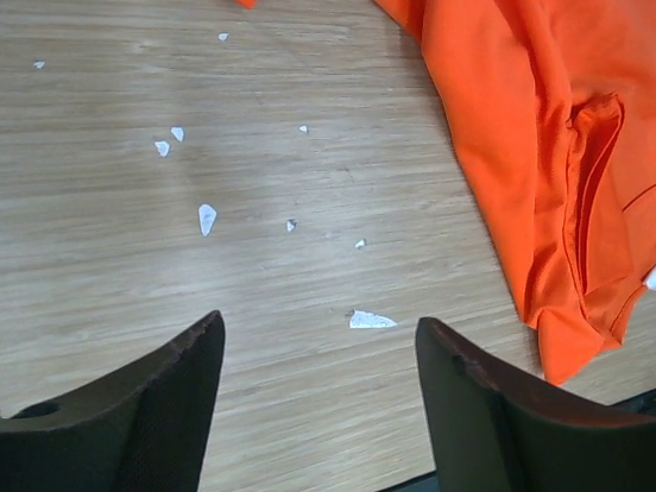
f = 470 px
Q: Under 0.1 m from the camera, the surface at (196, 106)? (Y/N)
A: N.
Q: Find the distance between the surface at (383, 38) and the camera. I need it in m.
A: About 0.26 m.
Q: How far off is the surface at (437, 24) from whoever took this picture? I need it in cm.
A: About 25 cm.
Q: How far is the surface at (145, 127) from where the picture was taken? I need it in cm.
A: About 23 cm.
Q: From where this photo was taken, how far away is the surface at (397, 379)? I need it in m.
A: About 0.33 m.
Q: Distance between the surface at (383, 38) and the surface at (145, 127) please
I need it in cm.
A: About 14 cm.
